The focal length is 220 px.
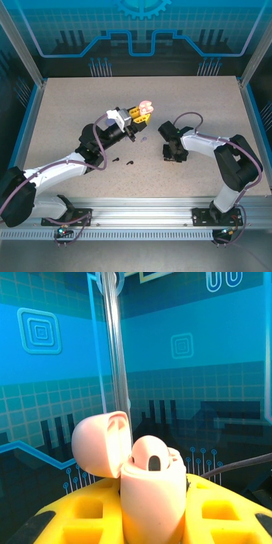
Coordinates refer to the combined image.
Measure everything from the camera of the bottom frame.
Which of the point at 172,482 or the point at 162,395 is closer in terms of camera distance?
the point at 172,482

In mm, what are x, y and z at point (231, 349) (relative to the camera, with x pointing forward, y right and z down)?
(608, 272, -167)

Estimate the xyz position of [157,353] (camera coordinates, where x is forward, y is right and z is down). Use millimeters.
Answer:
(751, 73, -187)

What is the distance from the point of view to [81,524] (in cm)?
6.2

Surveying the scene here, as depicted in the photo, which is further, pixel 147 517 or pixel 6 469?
pixel 6 469

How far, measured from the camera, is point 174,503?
62mm

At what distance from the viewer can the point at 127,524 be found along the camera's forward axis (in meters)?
0.067

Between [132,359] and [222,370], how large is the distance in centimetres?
32.9

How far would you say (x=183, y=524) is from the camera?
6.4cm

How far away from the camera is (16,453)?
57.0 cm

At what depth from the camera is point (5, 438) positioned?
54.9 centimetres

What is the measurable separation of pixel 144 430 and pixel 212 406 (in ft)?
0.916

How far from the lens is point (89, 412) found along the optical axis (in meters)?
0.757

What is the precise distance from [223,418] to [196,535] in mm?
653

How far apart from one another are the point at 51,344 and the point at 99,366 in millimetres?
186

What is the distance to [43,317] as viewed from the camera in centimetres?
62.6
